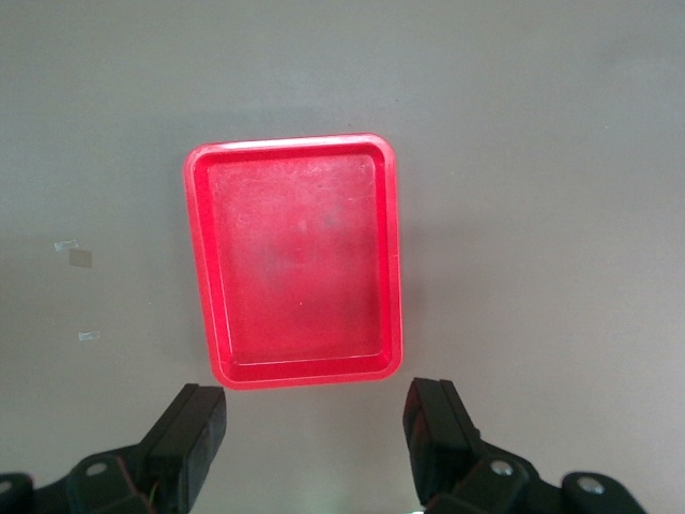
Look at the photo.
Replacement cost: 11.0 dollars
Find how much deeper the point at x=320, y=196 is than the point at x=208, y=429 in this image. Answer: around 13.7 inches
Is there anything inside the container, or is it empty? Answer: It is empty.
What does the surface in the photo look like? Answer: It is a plain, smooth grey surface.
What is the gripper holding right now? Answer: The gripper isn't holding anything.
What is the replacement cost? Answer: The replacement cost is 11.0 dollars.
